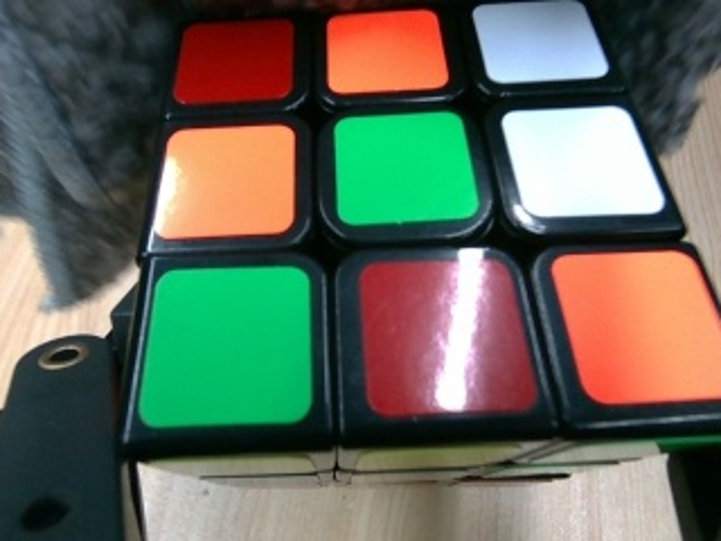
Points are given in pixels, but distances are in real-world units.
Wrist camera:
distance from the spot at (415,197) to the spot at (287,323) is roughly 25 mm
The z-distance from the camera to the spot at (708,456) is 66 mm.
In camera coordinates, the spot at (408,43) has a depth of 79 mm.
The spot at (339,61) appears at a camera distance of 79 mm.
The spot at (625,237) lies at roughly 66 mm from the camera.
